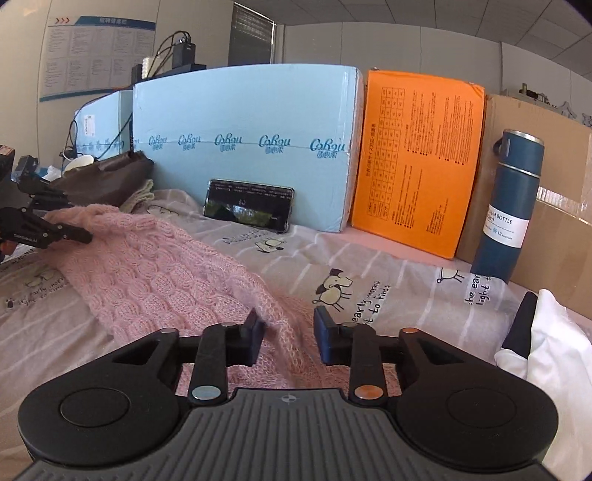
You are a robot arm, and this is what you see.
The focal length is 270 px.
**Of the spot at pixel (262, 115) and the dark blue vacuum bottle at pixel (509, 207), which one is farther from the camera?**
I think the spot at pixel (262, 115).

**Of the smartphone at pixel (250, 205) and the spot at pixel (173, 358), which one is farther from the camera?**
I think the smartphone at pixel (250, 205).

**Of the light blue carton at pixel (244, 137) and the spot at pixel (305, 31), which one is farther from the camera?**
I think the spot at pixel (305, 31).

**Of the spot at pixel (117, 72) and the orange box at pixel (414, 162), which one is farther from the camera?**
I think the spot at pixel (117, 72).

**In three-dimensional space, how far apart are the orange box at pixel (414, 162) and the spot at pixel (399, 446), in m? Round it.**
0.42 meters or so.

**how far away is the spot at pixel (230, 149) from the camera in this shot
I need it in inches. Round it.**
Approximately 18 inches.

